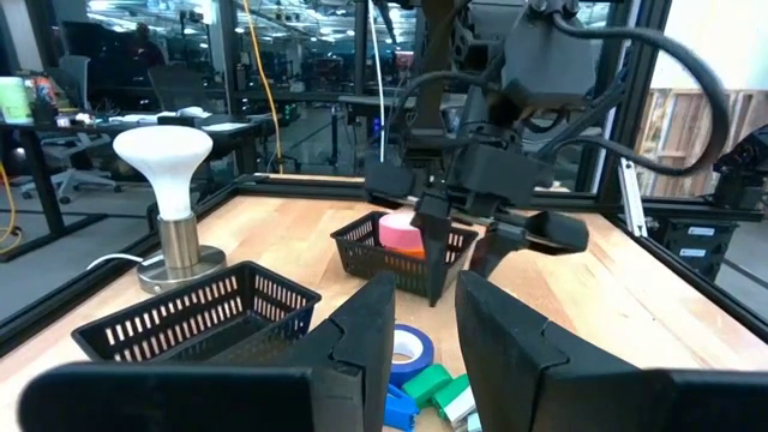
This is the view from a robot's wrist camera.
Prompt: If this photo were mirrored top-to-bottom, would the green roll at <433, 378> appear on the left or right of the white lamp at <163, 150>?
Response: Right.

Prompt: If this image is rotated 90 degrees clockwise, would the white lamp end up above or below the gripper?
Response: Above.

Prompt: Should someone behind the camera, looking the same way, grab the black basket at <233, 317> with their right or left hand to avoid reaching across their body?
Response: Left.

